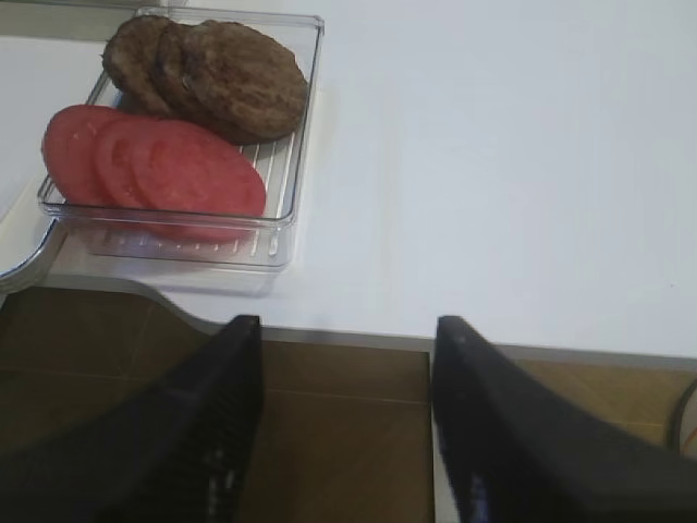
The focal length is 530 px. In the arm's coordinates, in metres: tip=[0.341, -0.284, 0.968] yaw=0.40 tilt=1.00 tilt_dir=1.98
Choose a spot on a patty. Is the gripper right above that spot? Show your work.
Patty: at (241, 73)
Spot straight below the gripper: (353, 491)
Error right in the image ≈ -0.073 m
Error up in the image ≈ 0.249 m
Image right, in the arm's axes = (cos(yaw), sin(yaw)) = (cos(0.40), sin(0.40)) = (0.921, 0.389)
Image up, in the arm's axes = (-sin(yaw), cos(yaw)) = (-0.389, 0.921)
Move = error right × image right + error up × image up = -0.073 × (0.921, 0.389) + 0.249 × (-0.389, 0.921) = (-0.164, 0.201) m
Goal = tip + move = (0.341, -0.284) + (-0.164, 0.201) = (0.177, -0.083) m
Length of the move = √((-0.164)² + 0.201²) = 0.259 m
Lined up (within 0.02 m)? 0.259 ≥ 0.02, so no
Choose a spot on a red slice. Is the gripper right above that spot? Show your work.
Red slice: at (73, 128)
Spot straight below the gripper: (353, 491)
Error right in the image ≈ -0.150 m
Error up in the image ≈ 0.171 m
Image right, in the arm's axes = (cos(yaw), sin(yaw)) = (cos(0.40), sin(0.40)) = (0.921, 0.389)
Image up, in the arm's axes = (-sin(yaw), cos(yaw)) = (-0.389, 0.921)
Move = error right × image right + error up × image up = -0.150 × (0.921, 0.389) + 0.171 × (-0.389, 0.921) = (-0.205, 0.099) m
Goal = tip + move = (0.341, -0.284) + (-0.205, 0.099) = (0.136, -0.185) m
Length of the move = √((-0.205)² + 0.099²) = 0.228 m
Lined up (within 0.02 m)? 0.228 ≥ 0.02, so no
